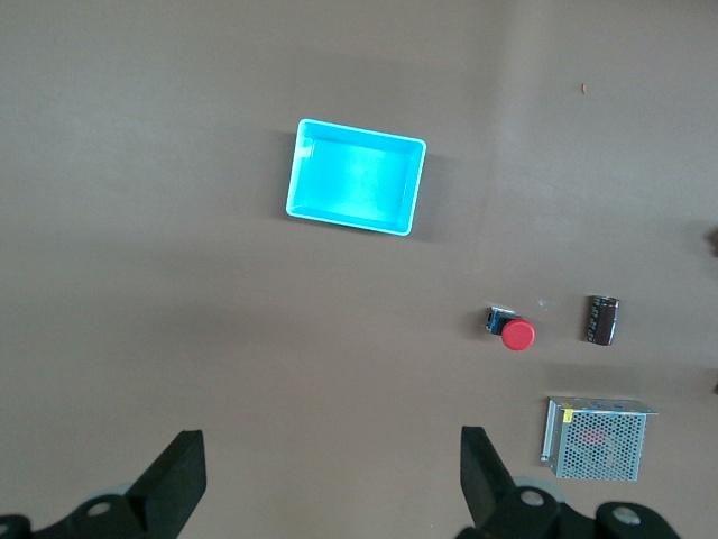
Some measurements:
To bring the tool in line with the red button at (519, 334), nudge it right.
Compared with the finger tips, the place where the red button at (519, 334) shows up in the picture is higher.
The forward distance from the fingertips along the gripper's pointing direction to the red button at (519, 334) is 34.3 centimetres.
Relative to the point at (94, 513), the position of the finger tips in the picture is higher.
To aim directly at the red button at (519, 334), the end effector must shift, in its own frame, down.
